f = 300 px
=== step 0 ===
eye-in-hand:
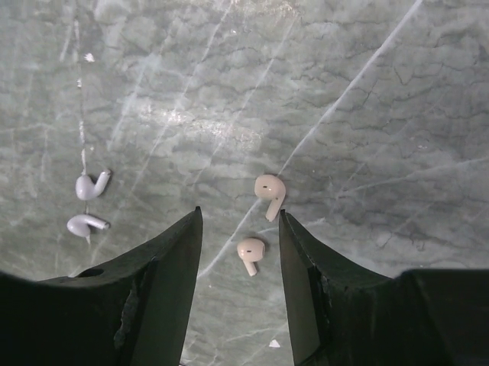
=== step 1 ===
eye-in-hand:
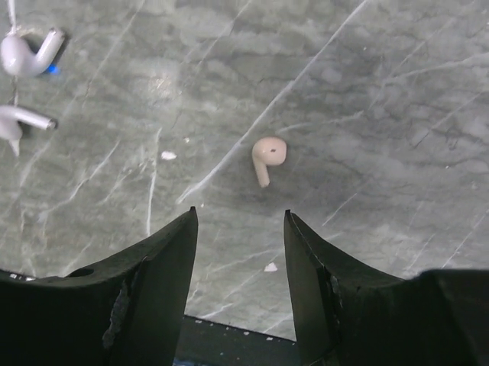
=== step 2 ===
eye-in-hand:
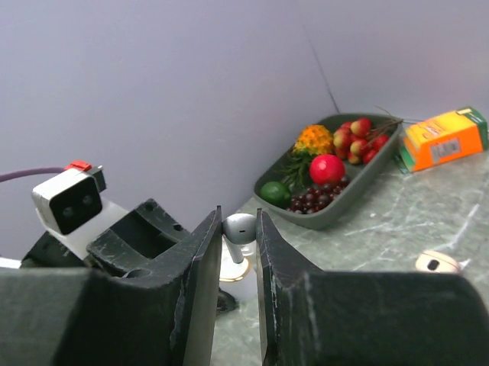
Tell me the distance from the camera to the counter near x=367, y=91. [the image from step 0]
151 millimeters
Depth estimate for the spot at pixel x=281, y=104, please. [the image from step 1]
157 millimeters
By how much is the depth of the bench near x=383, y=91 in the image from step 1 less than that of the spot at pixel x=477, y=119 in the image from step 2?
407 millimeters
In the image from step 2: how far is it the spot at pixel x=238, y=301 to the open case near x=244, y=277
20 millimeters
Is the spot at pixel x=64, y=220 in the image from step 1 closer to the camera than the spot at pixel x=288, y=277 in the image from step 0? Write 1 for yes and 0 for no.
0
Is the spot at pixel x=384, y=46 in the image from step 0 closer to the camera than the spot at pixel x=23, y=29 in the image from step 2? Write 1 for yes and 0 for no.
1
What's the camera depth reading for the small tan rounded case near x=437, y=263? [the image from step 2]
442 millimeters
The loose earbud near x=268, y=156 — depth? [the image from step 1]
164 millimeters
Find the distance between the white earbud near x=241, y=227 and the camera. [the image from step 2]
147 millimeters
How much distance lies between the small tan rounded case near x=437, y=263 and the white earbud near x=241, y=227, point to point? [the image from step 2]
420 millimeters
